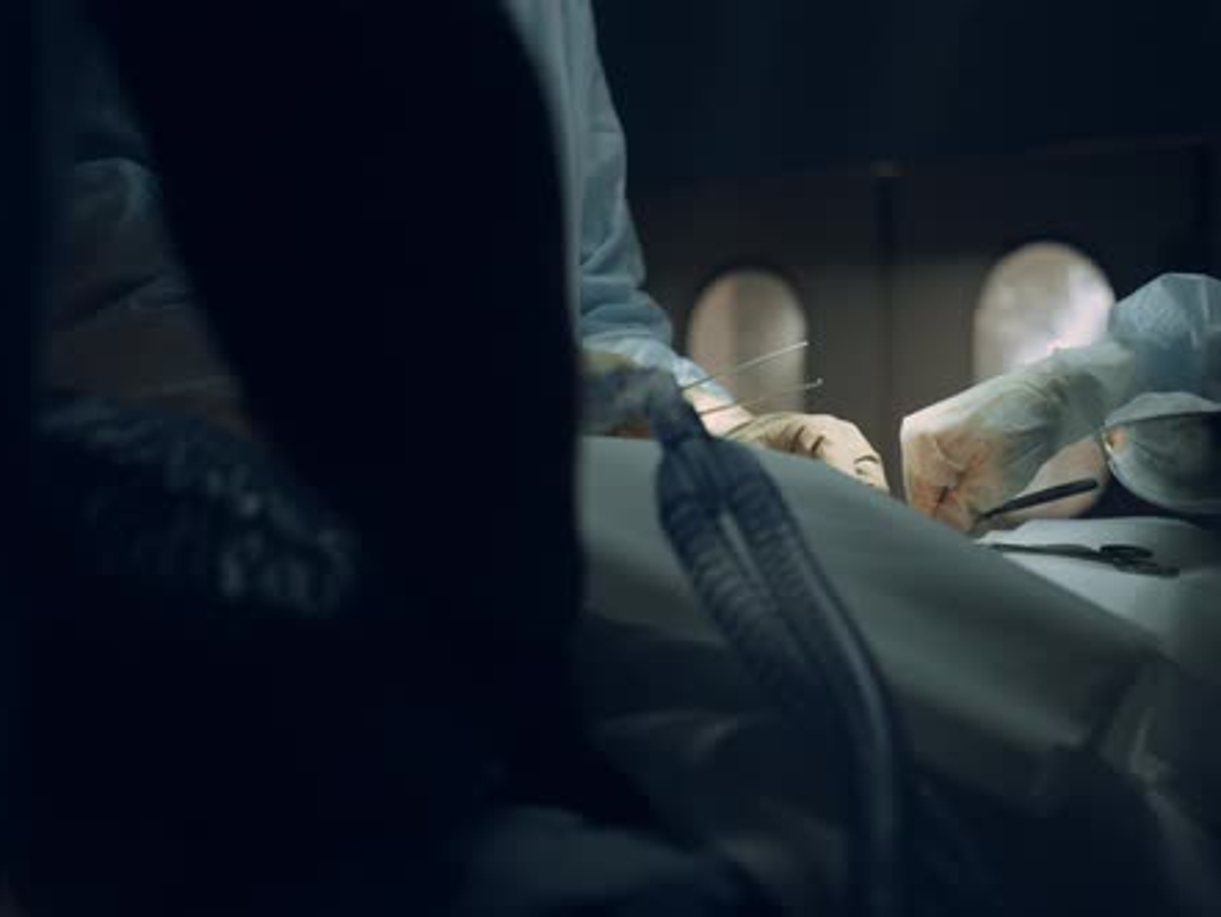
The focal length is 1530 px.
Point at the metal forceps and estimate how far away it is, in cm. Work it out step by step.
Pixel: (1098, 553)
Edges: (990, 542), (1175, 567)
Span in pixels = √((1175 - 990)² + (567 - 542)²) = 187 px
True span ≈ 14.0 cm
Depth = focal length × true span / span in pixels = 1530 × 14.0 / 187 = 114.5 cm
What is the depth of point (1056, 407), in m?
1.36
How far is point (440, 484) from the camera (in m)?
0.74
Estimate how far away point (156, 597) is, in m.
0.75
